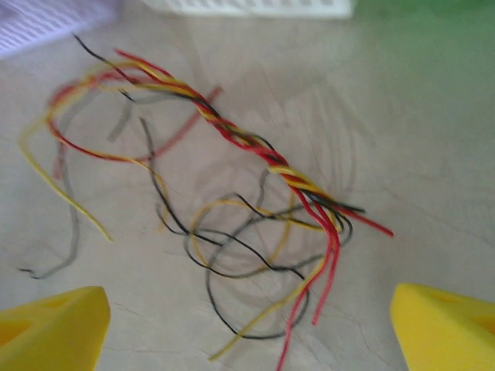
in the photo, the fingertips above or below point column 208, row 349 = Above
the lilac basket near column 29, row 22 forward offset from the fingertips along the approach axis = 29.8 centimetres
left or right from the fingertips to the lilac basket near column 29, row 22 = Left
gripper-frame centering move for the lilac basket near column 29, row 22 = 23.2 centimetres left, 8.7 centimetres up
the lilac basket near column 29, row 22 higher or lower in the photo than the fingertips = Higher
